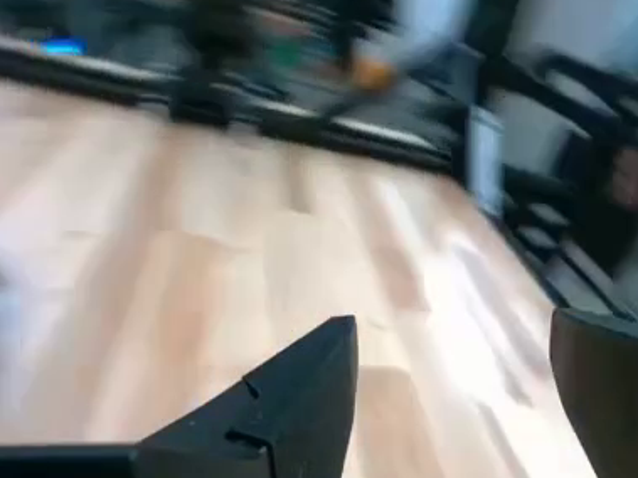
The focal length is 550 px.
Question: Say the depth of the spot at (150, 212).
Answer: ~540 millimeters

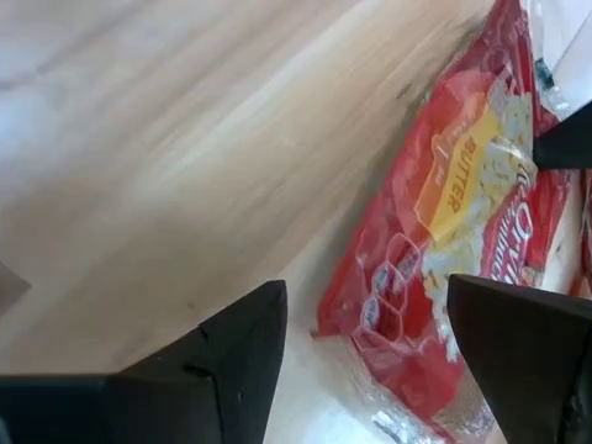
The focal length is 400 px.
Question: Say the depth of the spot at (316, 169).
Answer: ~131 millimeters

